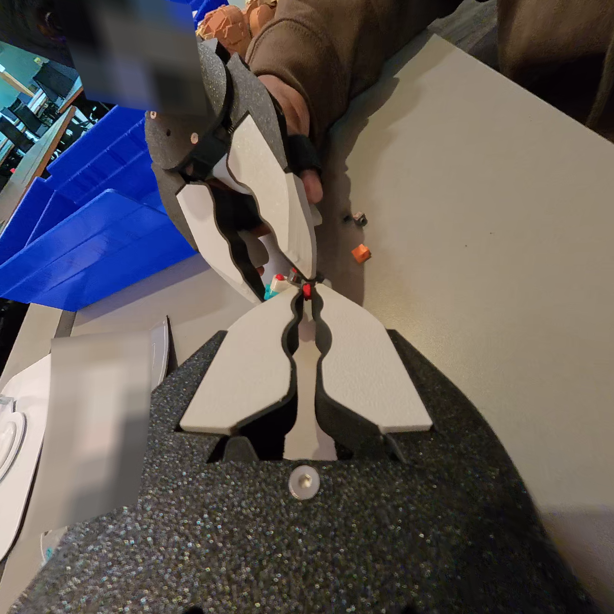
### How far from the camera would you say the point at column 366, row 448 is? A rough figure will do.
It's about 0.06 m away.

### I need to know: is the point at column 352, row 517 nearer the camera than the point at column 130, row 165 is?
Yes.

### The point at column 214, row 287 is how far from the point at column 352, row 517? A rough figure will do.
Just about 0.25 m.

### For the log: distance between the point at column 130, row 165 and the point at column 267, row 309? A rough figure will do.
Estimated: 0.43 m.

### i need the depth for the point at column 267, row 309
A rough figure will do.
Around 0.11 m.

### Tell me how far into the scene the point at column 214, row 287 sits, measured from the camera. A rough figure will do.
About 0.26 m.

